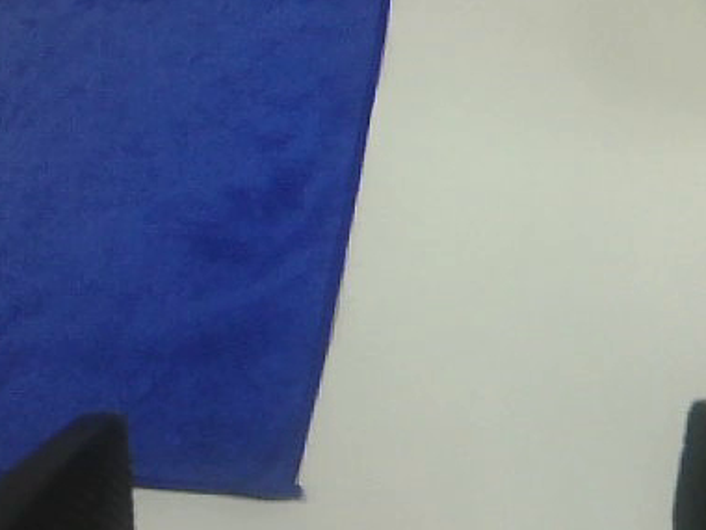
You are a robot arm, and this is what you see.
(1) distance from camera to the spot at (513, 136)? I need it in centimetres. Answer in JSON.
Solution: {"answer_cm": 48.0}
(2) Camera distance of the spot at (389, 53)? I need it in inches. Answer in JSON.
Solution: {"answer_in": 20.7}
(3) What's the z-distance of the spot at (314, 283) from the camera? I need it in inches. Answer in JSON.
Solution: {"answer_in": 17.3}
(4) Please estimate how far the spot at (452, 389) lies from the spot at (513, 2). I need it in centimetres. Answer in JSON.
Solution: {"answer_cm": 25.8}
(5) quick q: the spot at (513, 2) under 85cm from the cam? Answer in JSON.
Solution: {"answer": true}
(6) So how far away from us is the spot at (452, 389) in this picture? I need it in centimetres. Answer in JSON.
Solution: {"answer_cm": 39.8}
